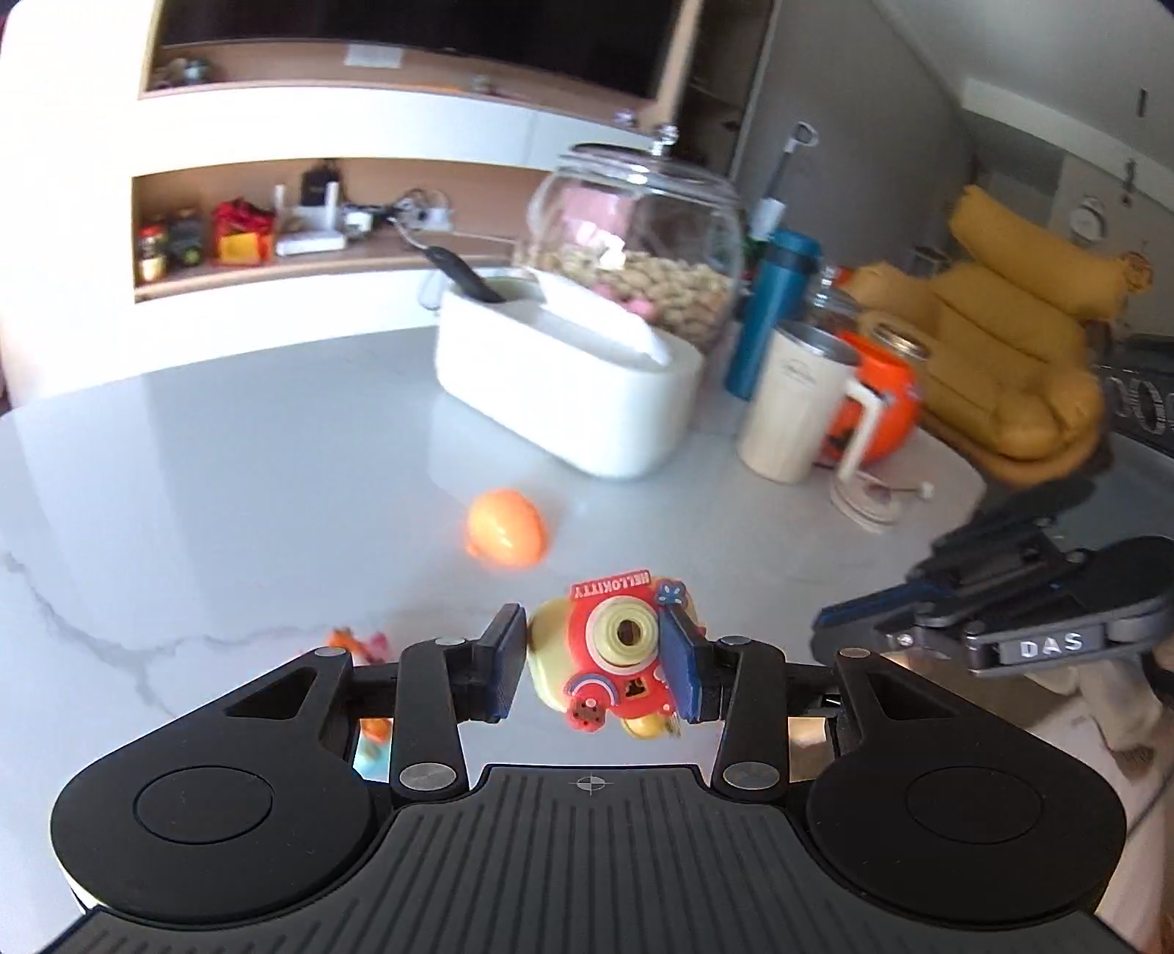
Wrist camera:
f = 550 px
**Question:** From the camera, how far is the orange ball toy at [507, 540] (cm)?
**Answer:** 33.5 centimetres

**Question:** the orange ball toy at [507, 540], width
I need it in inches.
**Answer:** 2.2 inches

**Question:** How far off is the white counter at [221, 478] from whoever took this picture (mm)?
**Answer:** 336 millimetres

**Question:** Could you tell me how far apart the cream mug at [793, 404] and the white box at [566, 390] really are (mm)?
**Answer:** 201 millimetres

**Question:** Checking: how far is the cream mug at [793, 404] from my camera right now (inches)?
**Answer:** 18.0 inches

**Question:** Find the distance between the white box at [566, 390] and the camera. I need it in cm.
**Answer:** 41.4 centimetres

